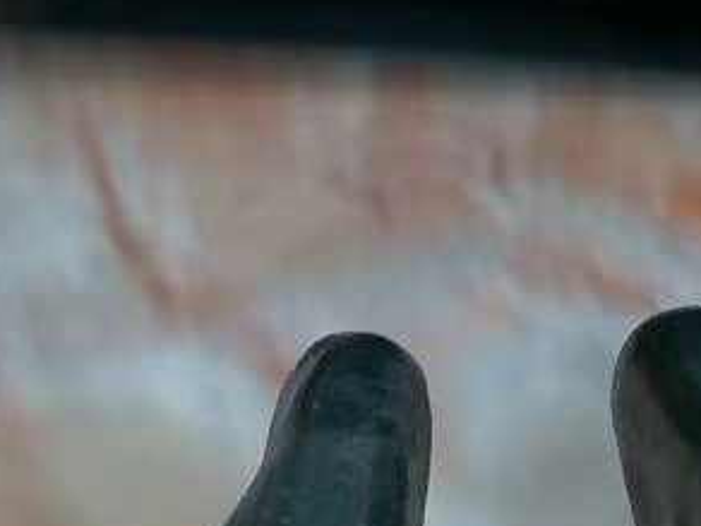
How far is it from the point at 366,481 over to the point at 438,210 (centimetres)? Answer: 49.1
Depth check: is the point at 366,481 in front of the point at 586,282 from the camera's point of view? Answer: yes
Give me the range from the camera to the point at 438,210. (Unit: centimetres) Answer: 55.9
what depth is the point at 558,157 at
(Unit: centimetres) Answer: 62.9
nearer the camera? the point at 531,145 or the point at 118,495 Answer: point at 118,495
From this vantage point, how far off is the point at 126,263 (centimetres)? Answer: 50.7
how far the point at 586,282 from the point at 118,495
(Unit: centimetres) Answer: 25.3
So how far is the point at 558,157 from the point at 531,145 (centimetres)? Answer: 2.7
